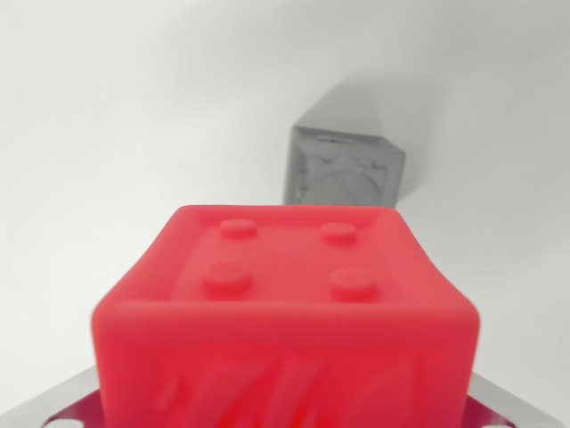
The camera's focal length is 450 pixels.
Now find how far the spot at 361,170 is from the spot at 502,136.
A: 16.6cm
B: 10.0cm
Answer:
B
Which has the lower depth value, the spot at 364,32 or the spot at 218,290?
A: the spot at 364,32
B: the spot at 218,290
Answer:
B
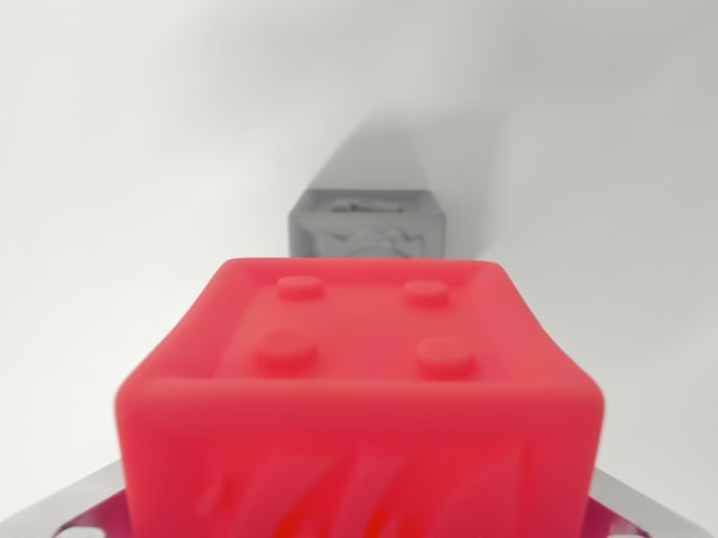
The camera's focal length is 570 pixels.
Now find how far the spot at 438,480 is from the spot at 307,414.
A: 3.7cm
B: 1.8cm
C: 7.8cm
Answer:
B
Which has the lower depth value, the spot at 307,414 or the spot at 550,98?
A: the spot at 550,98
B: the spot at 307,414
Answer:
B
